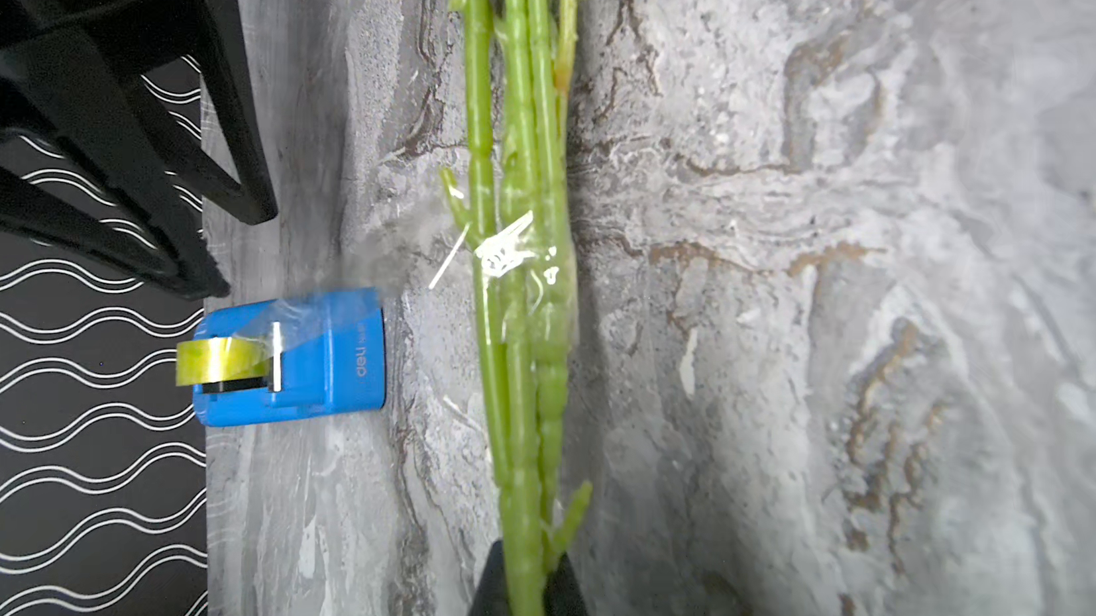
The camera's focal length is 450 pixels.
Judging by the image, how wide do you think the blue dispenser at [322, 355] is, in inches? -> Approximately 2in
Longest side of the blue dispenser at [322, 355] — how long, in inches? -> Approximately 4in
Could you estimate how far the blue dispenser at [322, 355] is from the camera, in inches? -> Approximately 7in
